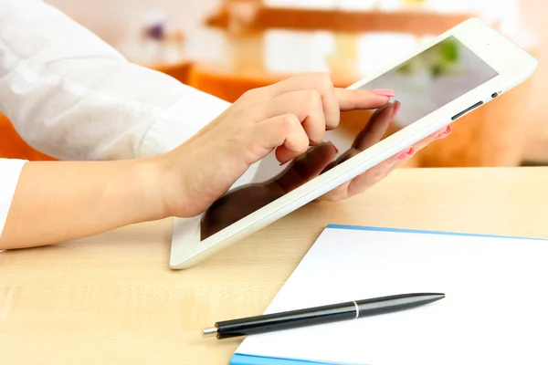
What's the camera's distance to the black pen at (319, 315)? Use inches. 19.5
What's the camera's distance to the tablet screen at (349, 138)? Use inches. 23.9
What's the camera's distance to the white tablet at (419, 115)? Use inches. 22.3
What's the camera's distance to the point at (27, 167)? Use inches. 23.9
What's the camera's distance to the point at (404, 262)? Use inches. 22.2
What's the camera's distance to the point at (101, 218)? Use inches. 23.6
